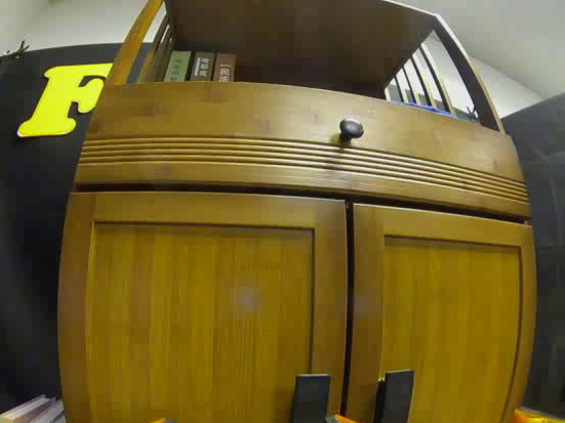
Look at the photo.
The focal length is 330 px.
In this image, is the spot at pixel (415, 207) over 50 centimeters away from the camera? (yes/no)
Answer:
no
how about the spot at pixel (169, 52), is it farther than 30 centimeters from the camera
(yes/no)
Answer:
yes
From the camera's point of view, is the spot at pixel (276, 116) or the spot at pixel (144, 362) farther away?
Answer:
the spot at pixel (276, 116)
